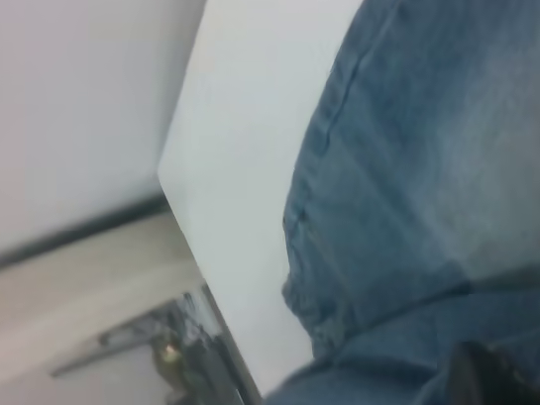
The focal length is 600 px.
point column 18, row 143 behind point column 389, row 10 (depth) ... 324 millimeters
closest to lens, point column 101, row 158 or point column 403, row 83 ... Point column 403, row 83
point column 293, row 239 depth value ... 506 millimeters
depth at point column 127, row 375 ... 2793 millimeters
point column 23, row 361 z distance from camera ... 875 millimeters
